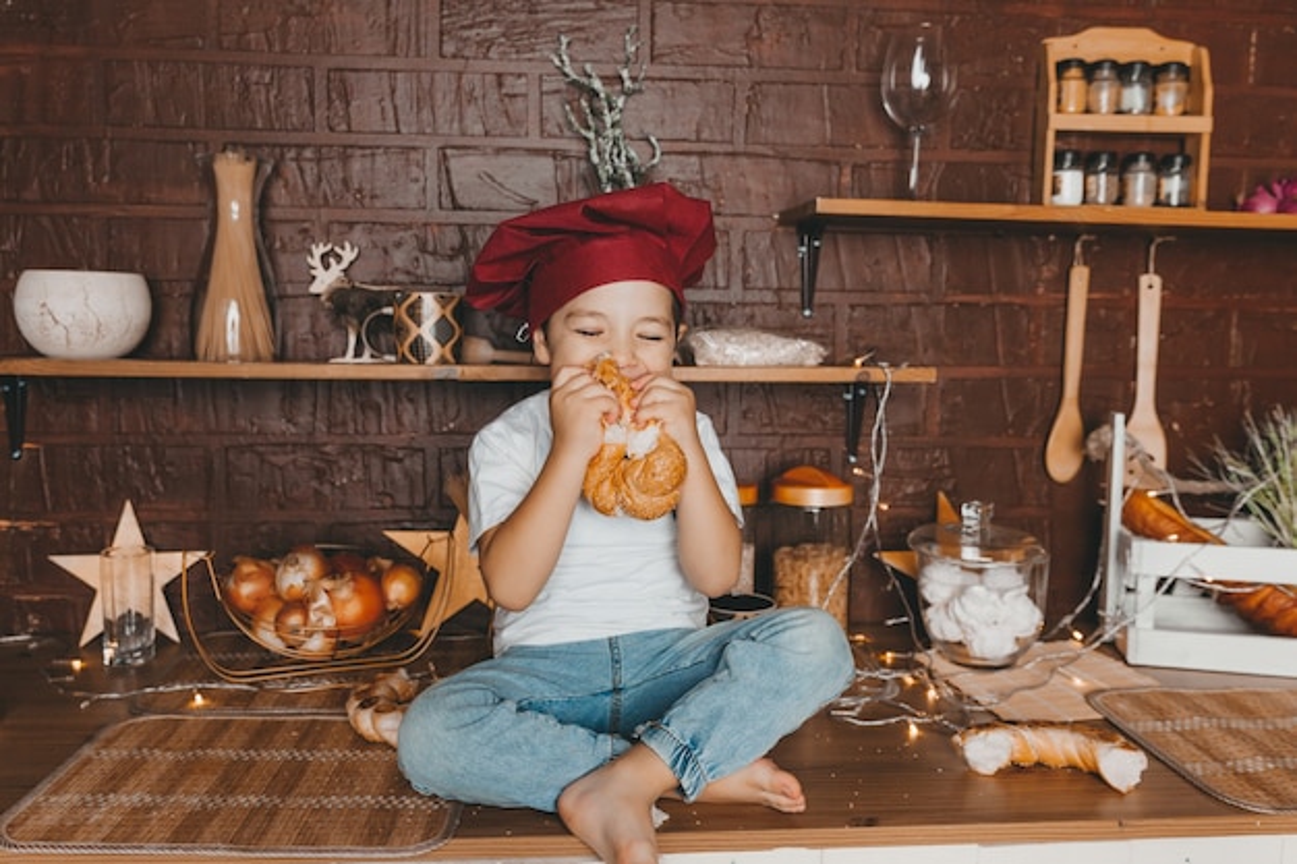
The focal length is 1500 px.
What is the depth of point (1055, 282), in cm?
203.2
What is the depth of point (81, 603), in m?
1.97
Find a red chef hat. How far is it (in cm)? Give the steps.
Location: (591, 249)
Edge pixels: (469, 280), (711, 222)
Size in pixels = √((711 - 469)² + (280 - 222)²) = 249 px
True size ≈ 27.8 cm
Distance = focal length × true size / size in pixels = 1500 × 27.8 / 249 = 167.5 cm
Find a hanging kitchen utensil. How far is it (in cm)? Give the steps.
Location: (1072, 378)
Edge pixels: (1061, 481), (1082, 235)
Size in pixels = √((1082 - 1061)² + (481 - 235)²) = 247 px
True size ≈ 33.6 cm
Distance = focal length × true size / size in pixels = 1500 × 33.6 / 247 = 204.0 cm
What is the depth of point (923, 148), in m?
1.99
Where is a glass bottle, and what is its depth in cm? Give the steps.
Location: (237, 268)
Edge pixels: (233, 361), (239, 150)
Size in pixels = √((239 - 233)² + (361 - 150)²) = 211 px
True size ≈ 26.2 cm
Distance = focal length × true size / size in pixels = 1500 × 26.2 / 211 = 186.3 cm
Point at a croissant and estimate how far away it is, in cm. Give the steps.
Location: (1053, 751)
Edge pixels: (956, 738), (1146, 761)
Size in pixels = √((1146 - 956)² + (761 - 738)²) = 191 px
True size ≈ 19.6 cm
Distance = focal length × true size / size in pixels = 1500 × 19.6 / 191 = 153.9 cm
